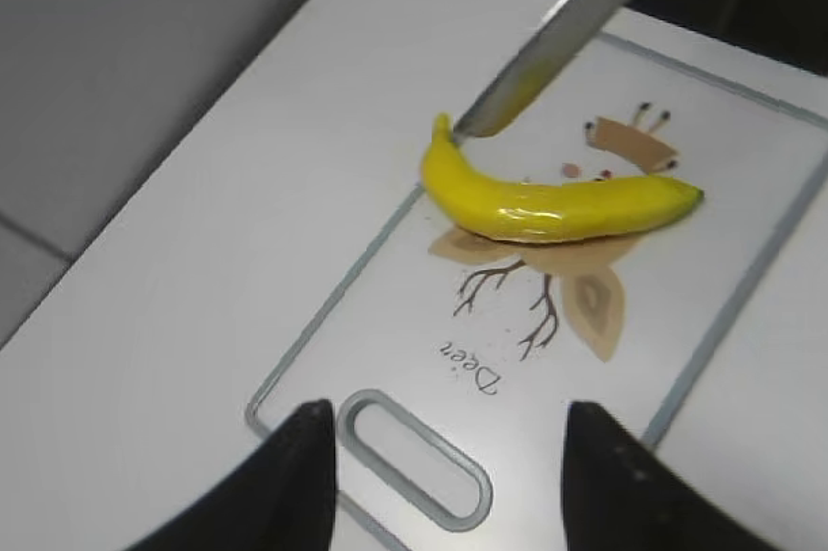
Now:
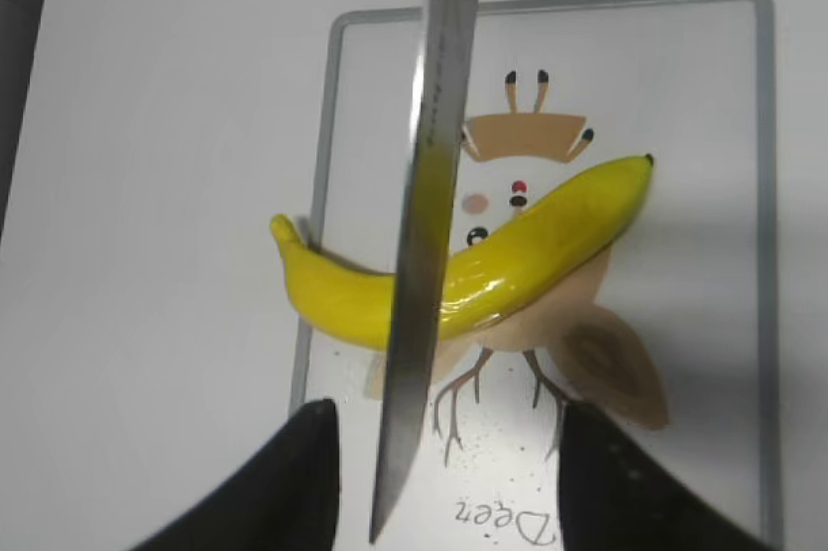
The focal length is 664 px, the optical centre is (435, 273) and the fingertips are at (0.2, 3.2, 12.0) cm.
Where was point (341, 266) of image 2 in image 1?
[464, 161]
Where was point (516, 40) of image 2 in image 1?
[664, 85]
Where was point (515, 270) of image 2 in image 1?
[569, 212]
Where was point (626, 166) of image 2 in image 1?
[682, 188]
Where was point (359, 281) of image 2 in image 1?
[470, 172]
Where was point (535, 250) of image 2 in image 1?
[591, 206]
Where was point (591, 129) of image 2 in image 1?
[675, 161]
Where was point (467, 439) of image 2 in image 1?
[476, 307]
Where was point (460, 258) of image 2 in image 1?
[536, 186]
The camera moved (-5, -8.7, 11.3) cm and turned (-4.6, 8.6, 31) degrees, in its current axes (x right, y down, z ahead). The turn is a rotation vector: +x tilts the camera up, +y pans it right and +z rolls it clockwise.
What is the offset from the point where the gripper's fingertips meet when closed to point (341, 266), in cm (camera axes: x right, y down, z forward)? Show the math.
In image 1: (464, 161)
Lens distortion: small
Corrected for the turn = (464, 161) rotated by (4.6, -8.6, -31) degrees = (290, 134)
Parallax in y = 134 - 266 = -132 px
Pixels from centre = 134 - 273 = -139 px
Depth = (focal length * move down - pixels from centre * move ahead) / parallax = (664 * (-8.7) - (-139) * 11.3) / (-132) = (-5776.8 - (-1570.7)) / (-132) = -4206.1 / (-132) = 31.9 cm
Right of the camera = (x - centre x) * depth / focal length = (341 - 435) * 31.9 / 664 = -4.5 cm
Down from the camera = (y - centre y) * depth / focal length = (266 - 273) * 31.9 / 664 = -0.3 cm
Offset = (right, down, depth) - fingertips = (-4.5, -0.3, 31.9) - (0.2, 3.2, 12.0) = (-4.7, -3.5, 19.9) cm
If I closed now, would that point be between the fingertips? no
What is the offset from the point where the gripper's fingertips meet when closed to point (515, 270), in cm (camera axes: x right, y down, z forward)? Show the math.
In image 1: (569, 212)
Lens distortion: small
Corrected for the turn = (569, 212) rotated by (4.6, -8.6, -31) degrees = (409, 127)
Parallax in y = 127 - 270 = -143 px
Pixels from centre = 127 - 273 = -146 px
Depth = (focal length * move down - pixels from centre * move ahead) / parallax = (664 * (-8.7) - (-146) * 11.3) / (-143) = (-5776.8 - (-1649.8)) / (-143) = -4127 / (-143) = 28.9 cm
Right of the camera = (x - centre x) * depth / focal length = (515 - 435) * 28.9 / 664 = 3.5 cm
Down from the camera = (y - centre y) * depth / focal length = (270 - 273) * 28.9 / 664 = -0.1 cm
Offset = (right, down, depth) - fingertips = (3.5, -0.1, 28.9) - (0.2, 3.2, 12.0) = (3.3, -3.3, 16.9) cm
If I closed now, would that point be between the fingertips? no
